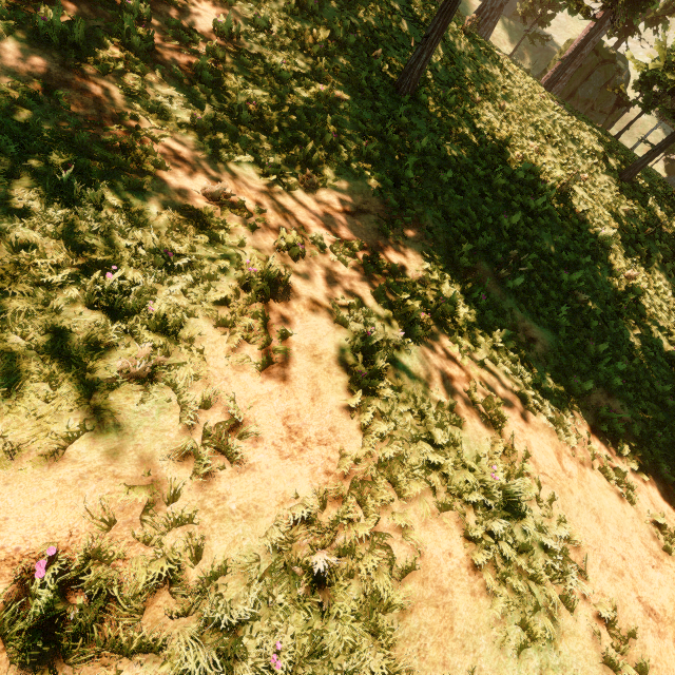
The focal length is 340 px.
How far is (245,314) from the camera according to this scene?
170 inches

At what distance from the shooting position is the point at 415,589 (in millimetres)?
3344

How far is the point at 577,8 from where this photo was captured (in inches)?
642

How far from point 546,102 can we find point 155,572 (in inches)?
784

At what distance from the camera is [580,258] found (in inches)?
405

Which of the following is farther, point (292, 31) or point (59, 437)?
point (292, 31)

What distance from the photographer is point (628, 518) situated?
5.47 m

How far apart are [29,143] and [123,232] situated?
171 centimetres

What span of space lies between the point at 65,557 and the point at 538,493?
5408 mm

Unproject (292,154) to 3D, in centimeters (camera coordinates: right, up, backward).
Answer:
(-97, 398, -734)

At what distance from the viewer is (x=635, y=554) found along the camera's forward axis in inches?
200

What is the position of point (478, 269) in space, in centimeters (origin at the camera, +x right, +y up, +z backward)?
(346, 167, -830)

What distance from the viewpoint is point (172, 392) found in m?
3.40

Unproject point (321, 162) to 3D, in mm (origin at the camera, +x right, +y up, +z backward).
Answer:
(-365, 3897, -7535)

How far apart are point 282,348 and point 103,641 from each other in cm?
287

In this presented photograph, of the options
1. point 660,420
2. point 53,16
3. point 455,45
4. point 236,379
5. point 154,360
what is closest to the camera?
point 154,360

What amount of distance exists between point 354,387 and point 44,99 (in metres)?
6.22

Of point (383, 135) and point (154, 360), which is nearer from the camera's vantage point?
point (154, 360)

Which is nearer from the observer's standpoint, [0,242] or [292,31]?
[0,242]

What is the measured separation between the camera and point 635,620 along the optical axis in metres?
4.37

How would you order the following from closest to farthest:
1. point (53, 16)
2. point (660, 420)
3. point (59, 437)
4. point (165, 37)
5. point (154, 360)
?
point (59, 437)
point (154, 360)
point (53, 16)
point (165, 37)
point (660, 420)

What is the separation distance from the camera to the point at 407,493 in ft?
12.3

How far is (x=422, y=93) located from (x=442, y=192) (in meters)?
4.10
